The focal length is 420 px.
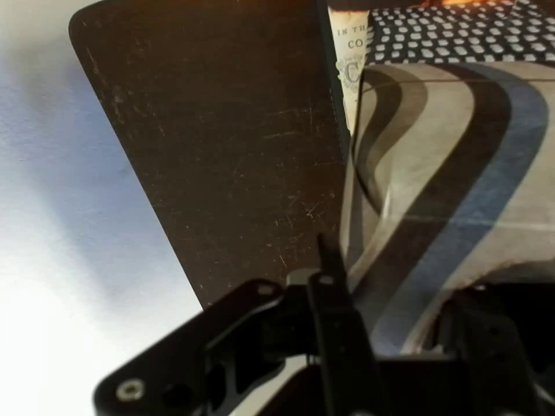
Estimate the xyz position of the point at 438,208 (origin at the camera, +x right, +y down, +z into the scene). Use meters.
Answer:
(0.042, 0.000, 0.113)

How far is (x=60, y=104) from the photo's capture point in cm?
72.9

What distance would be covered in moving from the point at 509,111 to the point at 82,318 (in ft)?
2.634

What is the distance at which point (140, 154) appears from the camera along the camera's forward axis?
0.512 m

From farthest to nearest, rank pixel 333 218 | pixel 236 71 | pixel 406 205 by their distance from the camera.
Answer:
1. pixel 333 218
2. pixel 236 71
3. pixel 406 205

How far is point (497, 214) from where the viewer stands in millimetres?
111

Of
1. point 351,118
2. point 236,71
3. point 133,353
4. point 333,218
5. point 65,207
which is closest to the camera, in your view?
point 351,118

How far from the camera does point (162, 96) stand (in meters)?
0.463

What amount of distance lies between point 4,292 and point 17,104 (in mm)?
289

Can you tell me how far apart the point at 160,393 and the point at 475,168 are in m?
0.097

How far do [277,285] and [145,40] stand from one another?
1.272 ft

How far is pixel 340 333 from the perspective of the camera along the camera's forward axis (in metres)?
0.095

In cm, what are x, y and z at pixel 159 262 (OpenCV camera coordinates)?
(-28.0, 12.9, 99.7)

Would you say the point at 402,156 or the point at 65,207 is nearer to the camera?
the point at 402,156

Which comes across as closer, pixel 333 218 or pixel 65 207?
pixel 333 218

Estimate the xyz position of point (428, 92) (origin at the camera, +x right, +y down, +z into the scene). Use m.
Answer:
(0.048, -0.037, 0.139)

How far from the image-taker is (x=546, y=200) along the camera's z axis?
11.1cm

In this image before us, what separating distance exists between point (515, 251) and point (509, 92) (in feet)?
0.174

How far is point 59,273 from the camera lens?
720mm

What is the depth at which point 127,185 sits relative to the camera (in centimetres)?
89.6

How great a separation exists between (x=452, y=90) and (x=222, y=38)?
1.064ft

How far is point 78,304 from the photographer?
0.758m

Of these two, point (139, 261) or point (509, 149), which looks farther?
point (139, 261)
